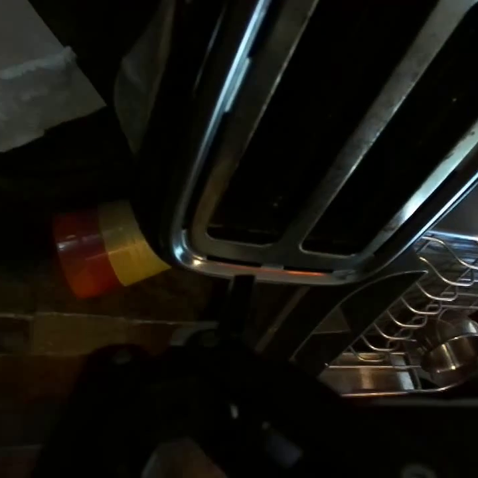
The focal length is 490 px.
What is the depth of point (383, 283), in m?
0.353
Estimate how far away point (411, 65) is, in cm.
17.2
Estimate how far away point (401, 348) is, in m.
0.619
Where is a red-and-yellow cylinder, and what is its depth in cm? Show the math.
Location: (105, 251)
Edge pixels: (95, 207), (122, 286)
Apparent size = sqrt((122 - 95)^2 + (286 - 207)^2) = 83 px
True size: about 7.5 cm
Depth = focal length * true size / apparent size = 490 * 7.5 / 83 = 44.3 cm
